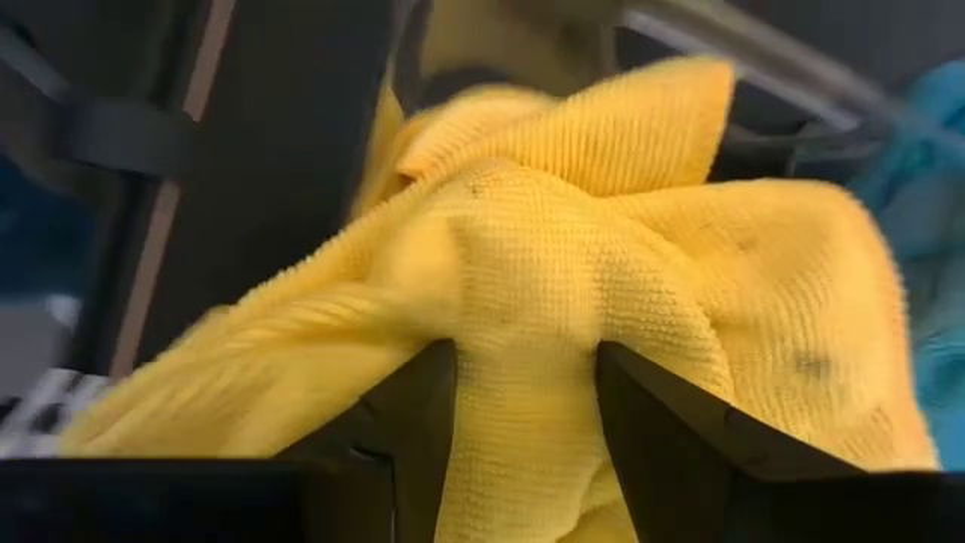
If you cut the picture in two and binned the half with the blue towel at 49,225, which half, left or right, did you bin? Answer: Left.
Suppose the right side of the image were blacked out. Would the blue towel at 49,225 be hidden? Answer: No.
